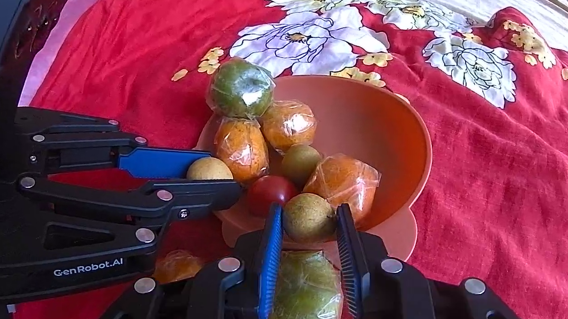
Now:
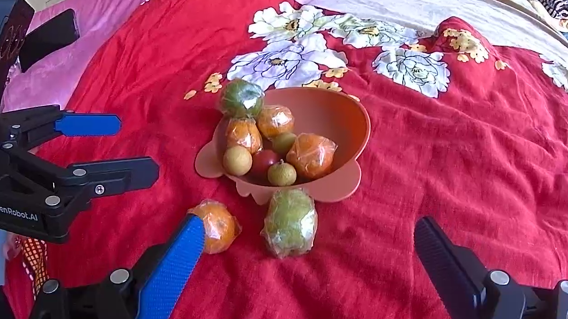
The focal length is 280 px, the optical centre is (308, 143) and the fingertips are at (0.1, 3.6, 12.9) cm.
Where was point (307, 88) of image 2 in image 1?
[337, 79]
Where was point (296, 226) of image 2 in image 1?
out of view
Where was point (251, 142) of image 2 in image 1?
[250, 157]
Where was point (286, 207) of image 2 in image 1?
[295, 289]
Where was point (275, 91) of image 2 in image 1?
[291, 78]
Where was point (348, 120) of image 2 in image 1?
[397, 135]
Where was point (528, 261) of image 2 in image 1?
out of view
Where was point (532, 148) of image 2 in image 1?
out of view
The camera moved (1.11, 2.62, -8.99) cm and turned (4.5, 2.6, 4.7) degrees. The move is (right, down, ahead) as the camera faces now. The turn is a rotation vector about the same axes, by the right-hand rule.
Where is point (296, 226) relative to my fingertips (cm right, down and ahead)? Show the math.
Same point in image 1: out of view, so can't triangulate
Estimated depth ~ 18.5 cm
Right of the camera ~ -0.9 cm
Down from the camera ~ 5.7 cm
From the fingertips = (right, down, depth) - fingertips = (-0.9, 5.7, 18.5) - (0.1, 3.6, 12.9) = (-1.0, 2.1, 5.6) cm
Is that point where the fingertips would close? no
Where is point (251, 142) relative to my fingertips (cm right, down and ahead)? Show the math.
Same point in image 1: (250, 157)
Lens distortion: small
With the camera's turn undone = (250, 157) rotated by (-4.5, -2.6, -4.7) degrees = (238, 185)
Shift in y = 185 - 142 = 43 px
Pixels from centre = 185 - 143 = 42 px
Depth = (focal length * move down - pixels from centre * move ahead) / shift = (280 * 2.62 - 42 * (-8.99)) / 43 = (733.6 - (-377.58)) / 43 = 1111.18 / 43 = 25.8 cm
Right of the camera = (x - centre x) * depth / focal length = (251 - 308) * 25.8 / 280 = -5.3 cm
Down from the camera = (y - centre y) * depth / focal length = (142 - 143) * 25.8 / 280 = -0.1 cm
From the fingertips = (right, down, depth) - fingertips = (-5.3, -0.1, 25.8) - (0.1, 3.6, 12.9) = (-5.4, -3.7, 12.9) cm
Is that point where the fingertips would close? no
